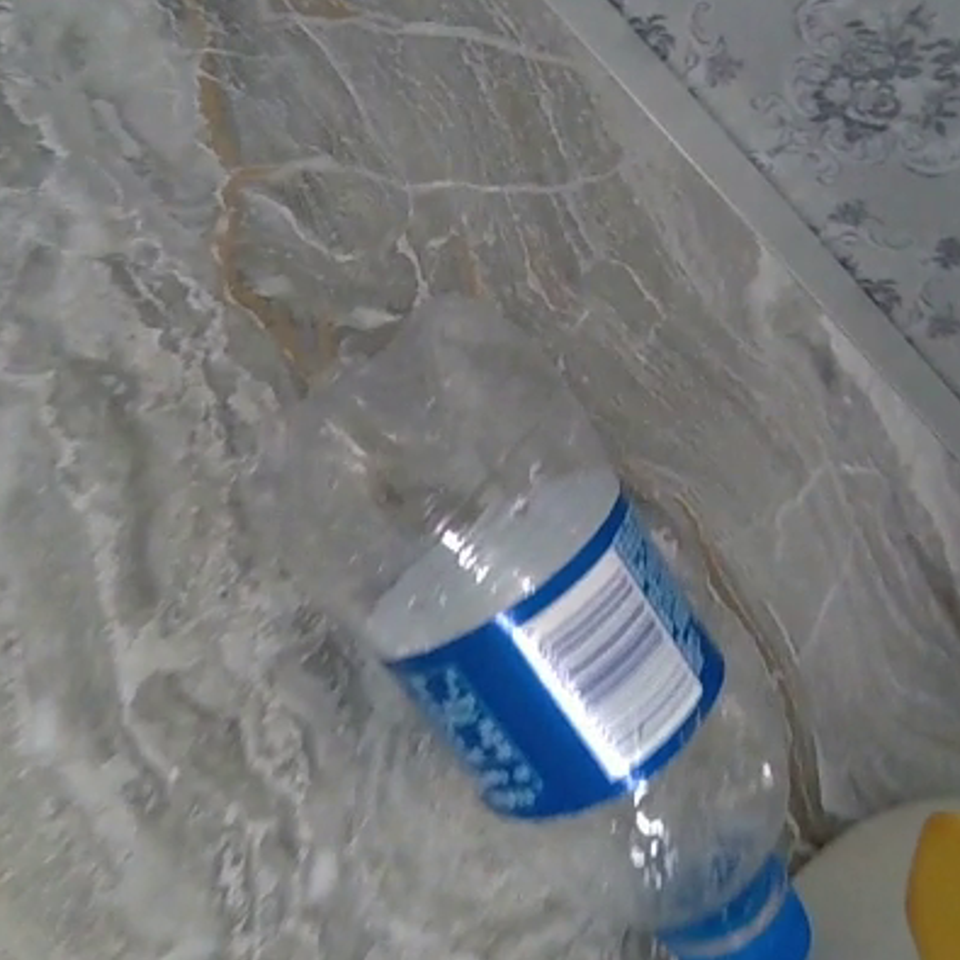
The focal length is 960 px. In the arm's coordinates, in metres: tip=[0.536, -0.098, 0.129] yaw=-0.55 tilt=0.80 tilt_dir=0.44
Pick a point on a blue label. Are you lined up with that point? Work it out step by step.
Blue label: pixel (552, 659)
Going straight down, the gripper lands at: (174, 790)
Offset right in the picture ~ 0.048 m
Offset up in the picture ~ 0.023 m
Picture right, in the arm's axes = (cos(yaw), sin(yaw)) = (cos(-0.55), sin(-0.55)) = (0.853, -0.523)
Picture up, in the arm's axes = (-sin(yaw), cos(yaw)) = (0.523, 0.853)
Move = offset right * picture right + offset up * picture up = 0.048 * (0.853, -0.523) + 0.023 * (0.523, 0.853) = (0.053, -0.005) m
Goal = tip + move = (0.536, -0.098) + (0.053, -0.005) = (0.589, -0.103) m
Distance to move = sqrt(0.053**2 + (-0.005)**2) = 0.053 m
Lined up (within 0.02 m)? 0.053 >= 0.02, so no
